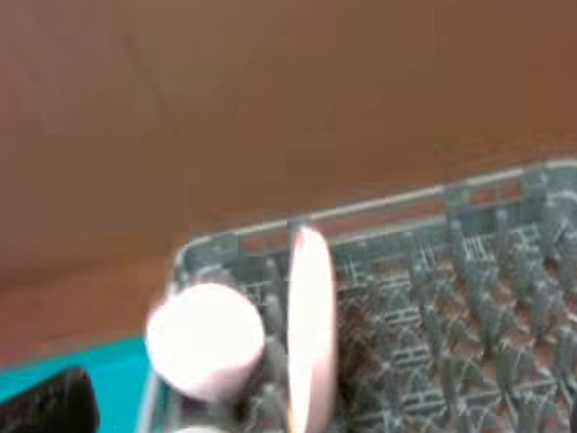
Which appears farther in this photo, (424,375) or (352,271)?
(352,271)

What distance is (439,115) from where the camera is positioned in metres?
0.66

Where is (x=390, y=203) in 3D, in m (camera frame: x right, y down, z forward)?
(0.117, -0.015, 0.561)

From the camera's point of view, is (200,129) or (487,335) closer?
(487,335)

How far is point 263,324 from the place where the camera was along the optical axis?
57.0 cm

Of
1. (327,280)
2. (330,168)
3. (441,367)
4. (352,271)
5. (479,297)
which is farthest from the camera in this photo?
(330,168)

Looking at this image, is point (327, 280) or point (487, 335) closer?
point (327, 280)

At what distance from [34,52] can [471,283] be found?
1.843 ft

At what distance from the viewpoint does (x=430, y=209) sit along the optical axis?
1.911ft

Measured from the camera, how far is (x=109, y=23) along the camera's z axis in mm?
576

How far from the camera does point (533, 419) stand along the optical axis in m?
0.41

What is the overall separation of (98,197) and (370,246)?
0.39 meters

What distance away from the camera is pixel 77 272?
80.6 centimetres

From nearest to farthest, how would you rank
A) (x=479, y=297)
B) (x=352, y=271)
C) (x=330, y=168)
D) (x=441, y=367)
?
(x=441, y=367) < (x=479, y=297) < (x=352, y=271) < (x=330, y=168)

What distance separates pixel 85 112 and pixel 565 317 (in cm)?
60.2

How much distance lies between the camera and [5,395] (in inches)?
25.03

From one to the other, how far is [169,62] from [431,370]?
456 mm

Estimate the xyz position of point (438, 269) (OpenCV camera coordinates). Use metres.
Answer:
(0.178, 0.063, 0.577)

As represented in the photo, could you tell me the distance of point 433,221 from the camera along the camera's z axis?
0.58 meters

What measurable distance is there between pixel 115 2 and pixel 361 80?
0.30 m

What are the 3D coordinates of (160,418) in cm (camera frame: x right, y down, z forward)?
(-11.3, 18.1, 45.7)

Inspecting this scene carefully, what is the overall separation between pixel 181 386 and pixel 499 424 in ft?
0.94

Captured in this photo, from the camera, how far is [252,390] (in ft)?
1.72
